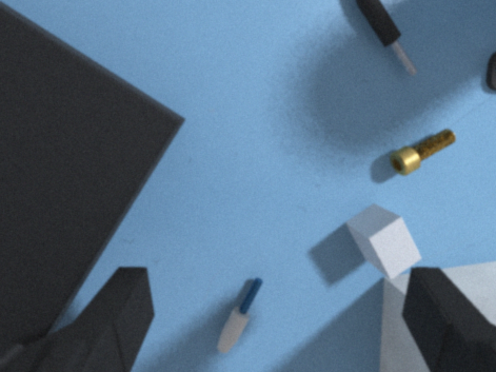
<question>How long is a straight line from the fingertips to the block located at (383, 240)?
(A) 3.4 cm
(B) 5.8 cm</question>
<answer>B</answer>
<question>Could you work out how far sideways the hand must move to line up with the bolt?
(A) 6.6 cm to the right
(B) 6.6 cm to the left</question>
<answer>A</answer>
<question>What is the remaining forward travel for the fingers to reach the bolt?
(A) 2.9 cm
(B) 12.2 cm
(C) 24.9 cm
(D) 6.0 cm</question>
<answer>D</answer>
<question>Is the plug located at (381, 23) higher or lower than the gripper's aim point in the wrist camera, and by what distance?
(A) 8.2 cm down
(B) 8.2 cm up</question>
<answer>B</answer>
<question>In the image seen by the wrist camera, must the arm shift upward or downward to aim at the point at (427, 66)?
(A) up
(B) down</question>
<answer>A</answer>
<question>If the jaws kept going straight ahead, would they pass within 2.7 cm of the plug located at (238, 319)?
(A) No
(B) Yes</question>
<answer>A</answer>
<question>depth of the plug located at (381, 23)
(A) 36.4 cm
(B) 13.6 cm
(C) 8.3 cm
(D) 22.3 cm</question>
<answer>B</answer>
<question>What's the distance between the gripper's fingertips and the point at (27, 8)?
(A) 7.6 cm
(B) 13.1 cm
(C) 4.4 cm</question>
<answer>B</answer>
